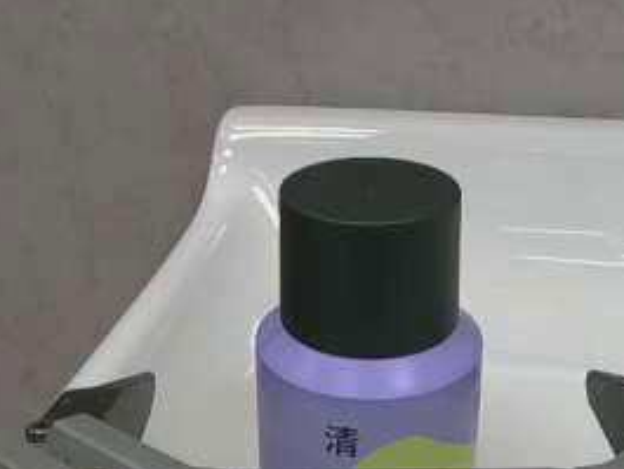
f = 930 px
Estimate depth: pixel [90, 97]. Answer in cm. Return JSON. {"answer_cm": 41.1}
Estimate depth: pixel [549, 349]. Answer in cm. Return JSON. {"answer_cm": 32.9}
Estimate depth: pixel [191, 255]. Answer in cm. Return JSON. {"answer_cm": 33.0}
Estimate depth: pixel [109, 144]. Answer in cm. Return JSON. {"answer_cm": 42.0}
